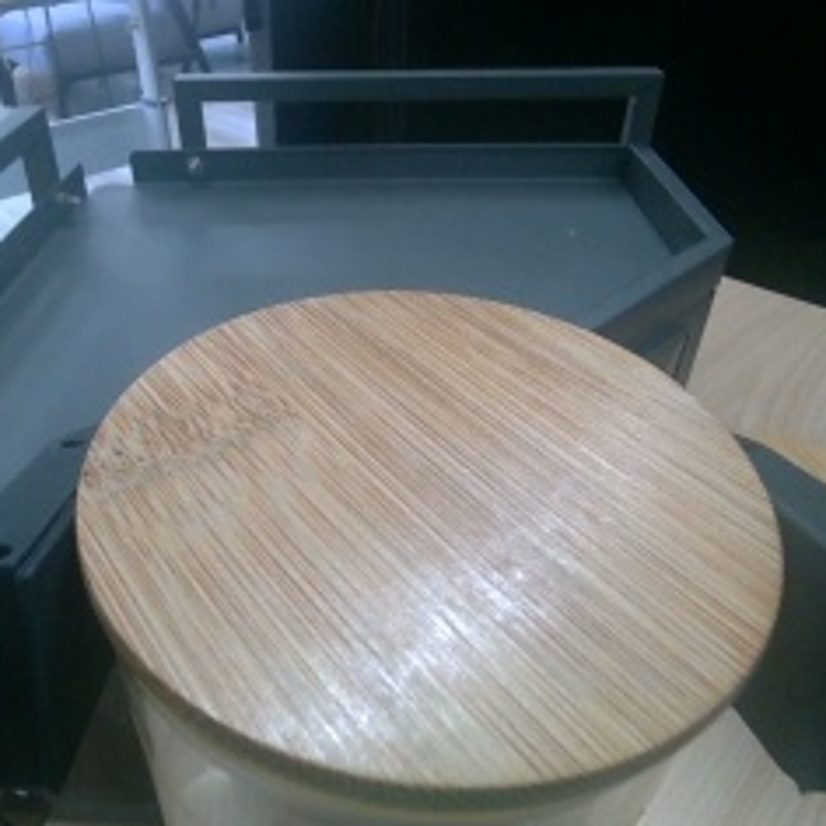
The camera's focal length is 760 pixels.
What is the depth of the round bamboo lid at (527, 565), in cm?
6.5
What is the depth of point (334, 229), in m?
0.328
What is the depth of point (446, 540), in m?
0.067
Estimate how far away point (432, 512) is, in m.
0.069
